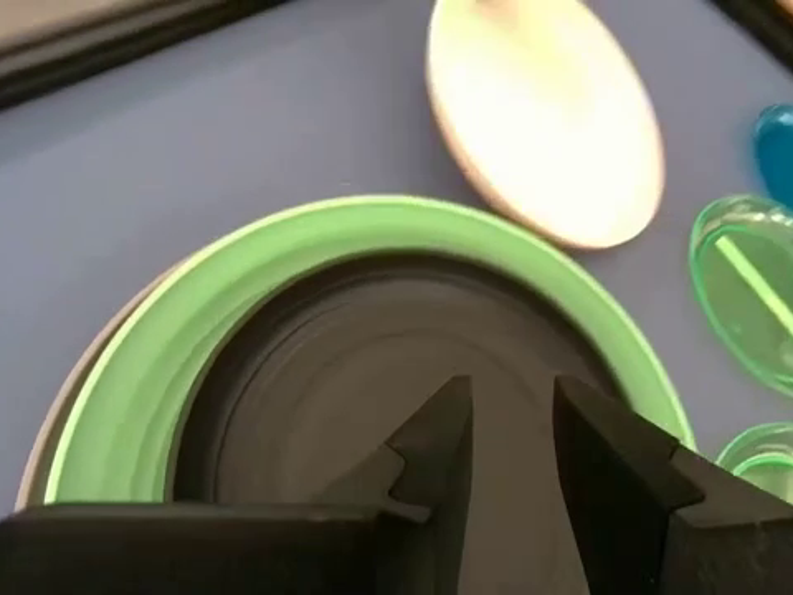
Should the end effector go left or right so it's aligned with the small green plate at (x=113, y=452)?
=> left
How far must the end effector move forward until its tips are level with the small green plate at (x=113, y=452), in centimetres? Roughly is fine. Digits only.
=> 6
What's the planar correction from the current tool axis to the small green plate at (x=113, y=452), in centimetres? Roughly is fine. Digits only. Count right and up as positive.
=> [-13, -6]
